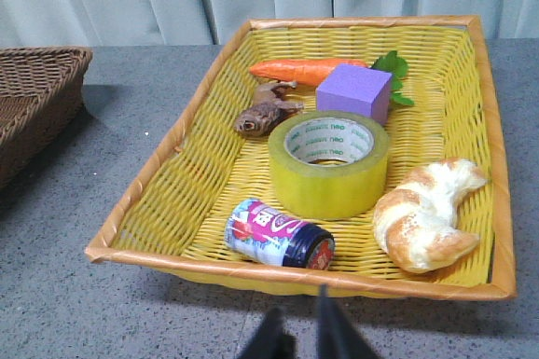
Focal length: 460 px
Q1. A gripper sweeps horizontally across the image from the right edge to the left edge. Which does it pass first, the brown toy frog or the croissant? Return JSON.
A1. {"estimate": "the croissant"}

Q2. If this image had been mistakenly mirrored left-to-right, on which side of the croissant would the brown toy frog appear, right or left? Return JSON.
A2. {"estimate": "right"}

Q3. Flicking between left and right images of a stereo camera here, which would appear to jump less: the brown toy frog or the croissant? Return JSON.
A3. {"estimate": "the brown toy frog"}

Q4. Sorting objects by depth in ascending order, with depth measured from the camera, which comes first, the croissant or the brown toy frog? Return JSON.
A4. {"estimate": "the croissant"}

